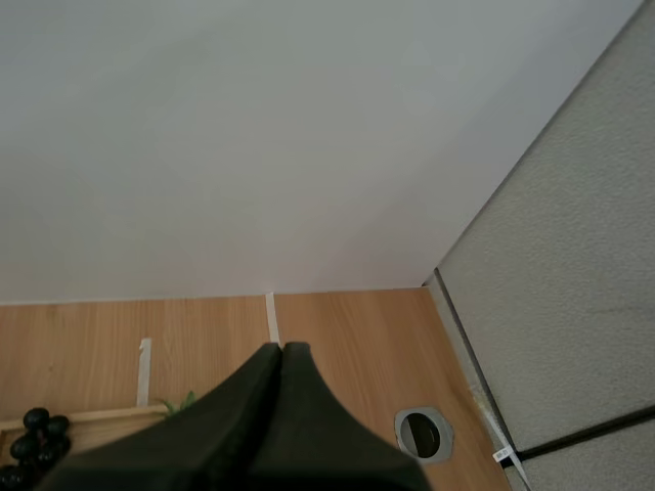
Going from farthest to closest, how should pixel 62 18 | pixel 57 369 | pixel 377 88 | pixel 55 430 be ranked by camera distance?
1. pixel 57 369
2. pixel 55 430
3. pixel 377 88
4. pixel 62 18

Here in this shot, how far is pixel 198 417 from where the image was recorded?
0.065 metres

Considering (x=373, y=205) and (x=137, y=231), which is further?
(x=373, y=205)

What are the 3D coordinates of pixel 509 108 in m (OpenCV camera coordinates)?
(0.182, -0.143, 0.401)

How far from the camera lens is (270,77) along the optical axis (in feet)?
1.055

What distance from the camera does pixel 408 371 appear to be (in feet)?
1.865

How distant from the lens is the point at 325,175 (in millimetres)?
425

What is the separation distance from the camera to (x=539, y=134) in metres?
0.442

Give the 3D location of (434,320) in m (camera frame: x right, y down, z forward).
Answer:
(0.168, 0.114, 0.637)

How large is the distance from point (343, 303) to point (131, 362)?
300 millimetres

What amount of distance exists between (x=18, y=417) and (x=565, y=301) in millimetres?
601

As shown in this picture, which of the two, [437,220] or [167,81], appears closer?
[167,81]

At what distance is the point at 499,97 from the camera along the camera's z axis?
38.8 centimetres

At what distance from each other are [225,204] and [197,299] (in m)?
0.192

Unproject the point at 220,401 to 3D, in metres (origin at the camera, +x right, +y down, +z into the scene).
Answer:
(-0.020, 0.028, 0.073)

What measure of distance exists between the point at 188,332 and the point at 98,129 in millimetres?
290

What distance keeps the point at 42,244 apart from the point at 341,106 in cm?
34.6

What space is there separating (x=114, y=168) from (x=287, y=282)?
286 millimetres

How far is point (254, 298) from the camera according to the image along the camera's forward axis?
1.911ft

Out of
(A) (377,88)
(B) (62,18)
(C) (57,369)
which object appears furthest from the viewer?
(C) (57,369)

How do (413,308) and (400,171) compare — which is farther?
(413,308)

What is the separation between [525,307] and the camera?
480 millimetres

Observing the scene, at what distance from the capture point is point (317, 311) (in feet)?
1.947
